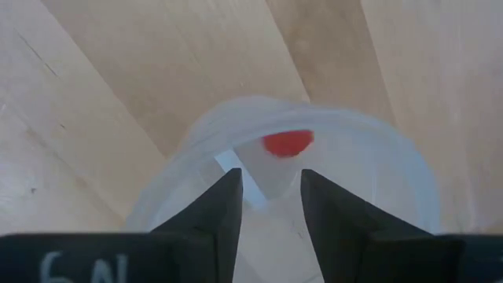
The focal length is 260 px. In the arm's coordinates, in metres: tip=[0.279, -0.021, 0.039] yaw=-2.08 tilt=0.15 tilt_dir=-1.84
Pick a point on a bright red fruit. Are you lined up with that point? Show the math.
Bright red fruit: pixel (287, 143)
Where the gripper would land: (256, 144)
Gap right in the image ≈ 0.019 m
Gap up in the image ≈ 0.000 m
Image right, in the arm's axes = (cos(yaw), sin(yaw)) = (cos(-2.08), sin(-2.08)) = (-0.487, -0.873)
Image up, in the arm's axes = (-sin(yaw), cos(yaw)) = (0.873, -0.487)
Move = gap right * image right + gap up * image up = 0.019 * (-0.487, -0.873) + 0.000 * (0.873, -0.487) = (-0.009, -0.017) m
Target = tip + move = (0.279, -0.021) + (-0.009, -0.017) = (0.270, -0.038) m
Distance to move = sqrt((-0.009)^2 + (-0.017)^2) = 0.019 m
Lined up (within 0.02 m)? 0.019 < 0.02, so yes
